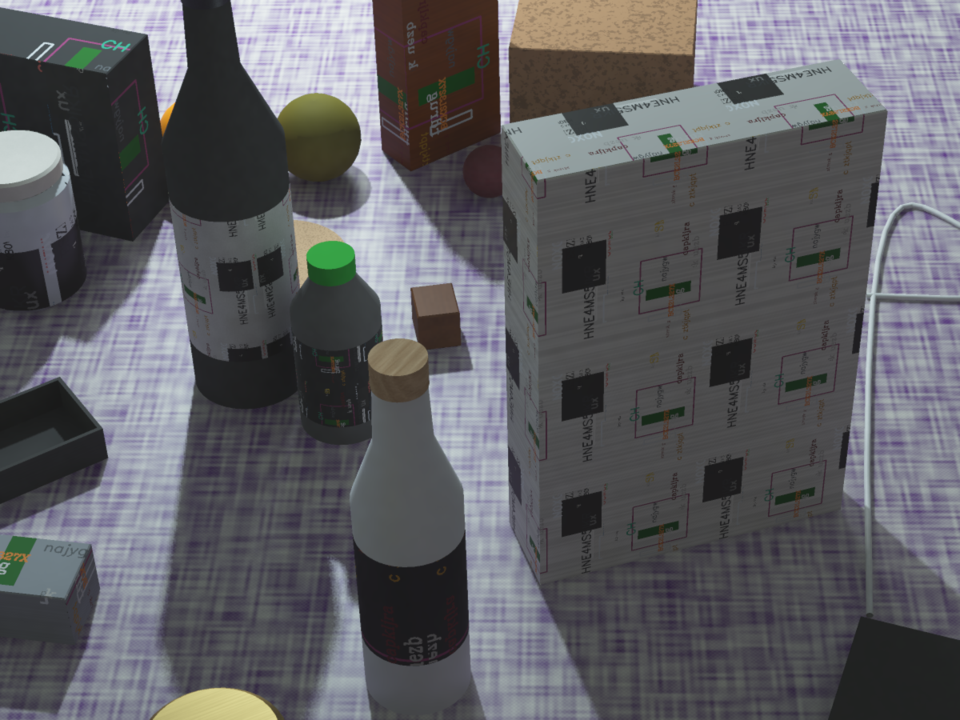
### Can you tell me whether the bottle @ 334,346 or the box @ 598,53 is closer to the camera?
The bottle

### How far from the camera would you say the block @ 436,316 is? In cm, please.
Roughly 136 cm

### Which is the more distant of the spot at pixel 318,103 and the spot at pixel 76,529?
The spot at pixel 318,103

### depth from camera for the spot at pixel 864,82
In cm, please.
Roughly 164 cm

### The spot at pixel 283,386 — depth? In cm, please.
Roughly 134 cm

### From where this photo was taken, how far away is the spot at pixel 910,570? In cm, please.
Roughly 121 cm

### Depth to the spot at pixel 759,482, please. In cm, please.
Roughly 121 cm

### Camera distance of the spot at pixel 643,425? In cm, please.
Roughly 115 cm

